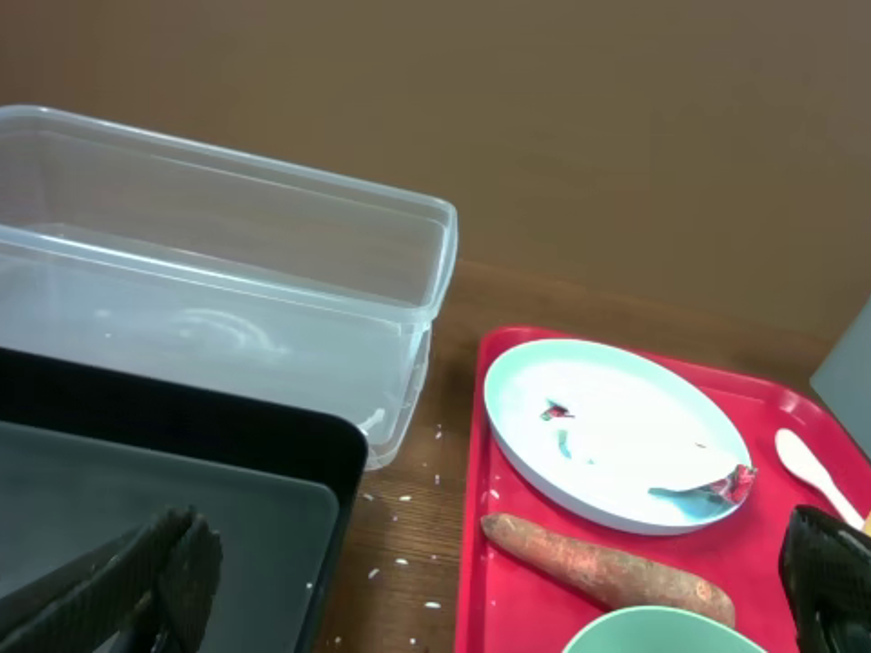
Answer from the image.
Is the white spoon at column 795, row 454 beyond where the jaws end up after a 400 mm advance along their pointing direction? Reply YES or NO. NO
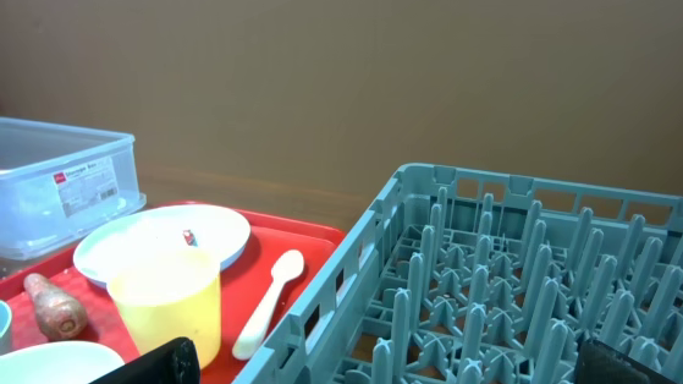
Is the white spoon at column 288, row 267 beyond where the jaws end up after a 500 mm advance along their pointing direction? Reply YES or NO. NO
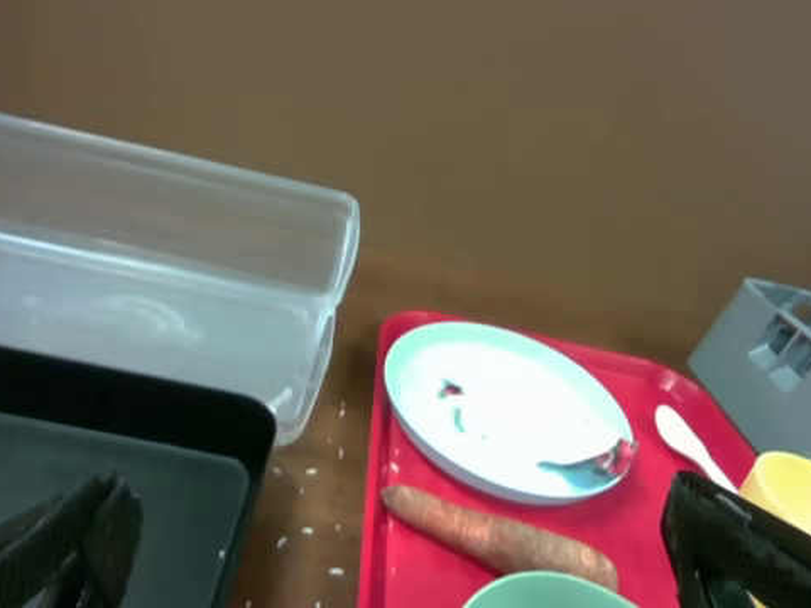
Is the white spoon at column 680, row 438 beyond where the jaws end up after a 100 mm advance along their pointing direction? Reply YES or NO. YES
